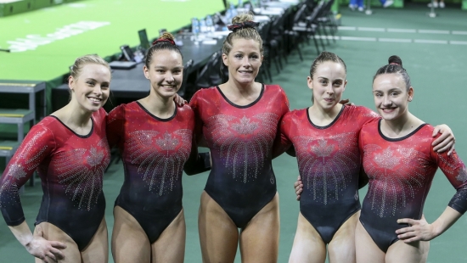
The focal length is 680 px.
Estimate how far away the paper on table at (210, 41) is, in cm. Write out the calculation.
Endpoints: (202, 41), (217, 41)
Physical size ~ 21.6 cm
Size in pixels = 217 - 202 = 15 px
Distance = focal length * physical size / size in pixels = 680 * 21.6 / 15 = 979.2 cm
